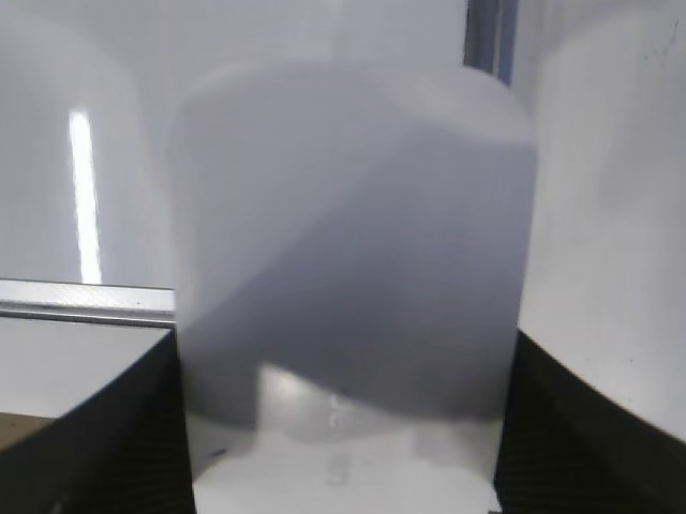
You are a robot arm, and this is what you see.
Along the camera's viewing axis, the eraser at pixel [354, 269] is 3in out.
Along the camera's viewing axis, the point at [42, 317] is 10in out.
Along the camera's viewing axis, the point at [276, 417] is 4in out.
